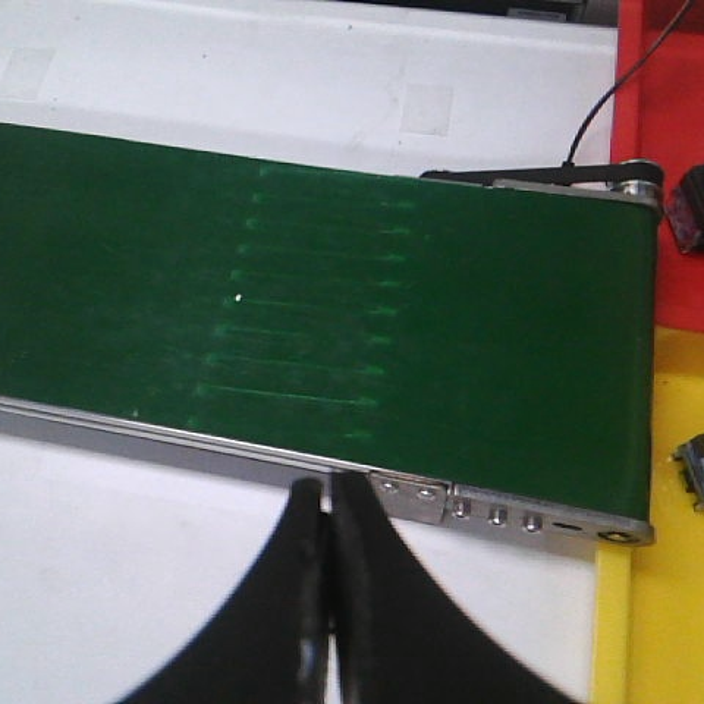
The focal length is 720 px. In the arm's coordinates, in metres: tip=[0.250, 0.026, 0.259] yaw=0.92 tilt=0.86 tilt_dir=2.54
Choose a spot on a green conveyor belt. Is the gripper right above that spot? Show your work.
Green conveyor belt: pixel (443, 330)
Where the gripper would land: (374, 662)
Gap right in the picture ≈ 0.038 m
Gap up in the picture ≈ 0.128 m
Picture right, in the arm's axes = (cos(yaw), sin(yaw)) = (cos(0.92), sin(0.92)) = (0.606, 0.796)
Picture up, in the arm's axes = (-sin(yaw), cos(yaw)) = (-0.796, 0.606)
Move = gap right × picture right + gap up × picture up = 0.038 × (0.606, 0.796) + 0.128 × (-0.796, 0.606) = (-0.079, 0.108) m
New position = tip + move = (0.250, 0.026) + (-0.079, 0.108) = (0.171, 0.134) m
Distance to move = √((-0.079)² + 0.108²) = 0.134 m
Lined up (within 0.02 m)? 0.134 ≥ 0.02, so no
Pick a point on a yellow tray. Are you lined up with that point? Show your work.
Yellow tray: pixel (695, 607)
Where the gripper would land: (374, 662)
Gap right in the picture ≈ 0.145 m
Gap up in the picture ≈ 0.020 m
Picture right, in the arm's axes = (cos(yaw), sin(yaw)) = (cos(0.92), sin(0.92)) = (0.606, 0.796)
Picture up, in the arm's axes = (-sin(yaw), cos(yaw)) = (-0.796, 0.606)
Move = gap right × picture right + gap up × picture up = 0.145 × (0.606, 0.796) + 0.020 × (-0.796, 0.606) = (0.072, 0.128) m
New position = tip + move = (0.250, 0.026) + (0.072, 0.128) = (0.322, 0.154) m
Distance to move = √(0.072² + 0.128²) = 0.147 m
Lined up (within 0.02 m)? 0.147 ≥ 0.02, so no
